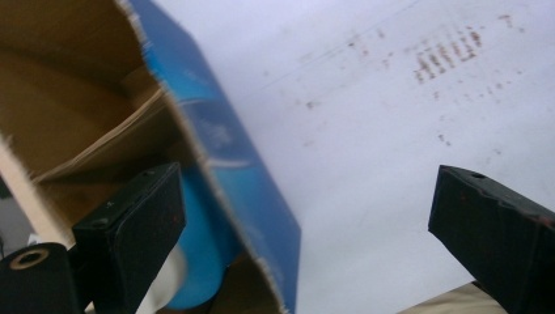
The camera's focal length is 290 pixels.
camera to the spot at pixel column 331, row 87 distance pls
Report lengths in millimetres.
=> 308 millimetres.
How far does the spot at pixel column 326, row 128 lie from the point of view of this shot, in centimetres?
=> 31.3 centimetres.
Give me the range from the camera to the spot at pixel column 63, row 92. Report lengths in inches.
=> 9.1 inches.
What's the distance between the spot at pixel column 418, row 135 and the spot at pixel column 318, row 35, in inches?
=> 6.0 inches.
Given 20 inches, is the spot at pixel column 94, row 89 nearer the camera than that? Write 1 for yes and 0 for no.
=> 1
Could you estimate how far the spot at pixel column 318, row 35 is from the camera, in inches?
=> 12.0 inches.
